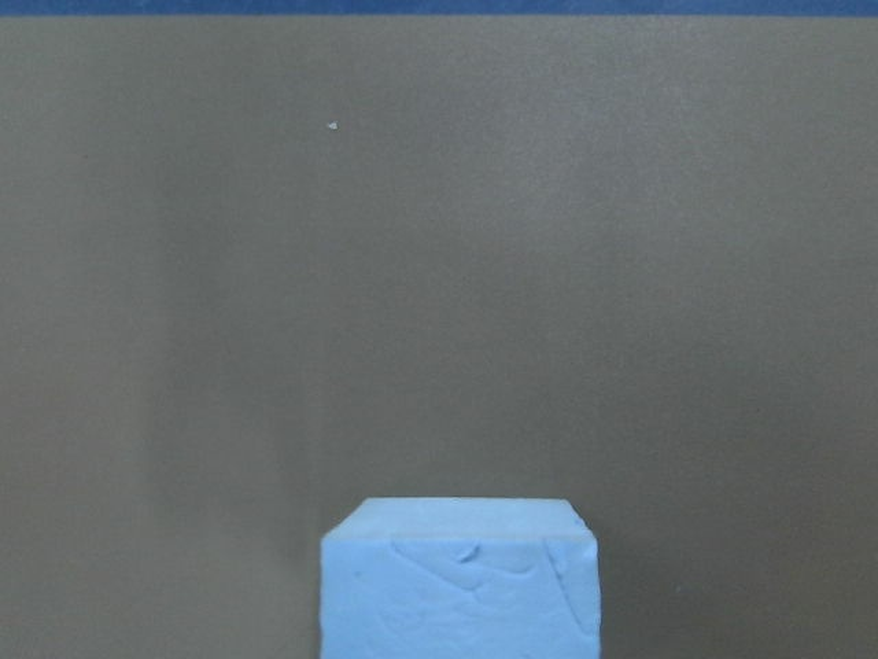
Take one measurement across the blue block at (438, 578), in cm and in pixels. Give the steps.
True size ≈ 5.9 cm
Edges: (323, 578), (597, 578)
Size in pixels = 597 - 323 = 274 px
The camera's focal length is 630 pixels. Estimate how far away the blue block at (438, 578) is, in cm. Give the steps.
Depth = focal length × true size / size in pixels = 630 × 5.9 / 274 = 13.6 cm
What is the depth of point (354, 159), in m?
0.209
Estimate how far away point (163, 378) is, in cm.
20.7
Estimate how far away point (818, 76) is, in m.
0.200
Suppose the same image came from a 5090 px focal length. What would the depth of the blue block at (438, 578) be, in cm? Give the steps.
Depth = focal length × true size / size in pixels = 5090 × 5.9 / 274 = 109.6 cm
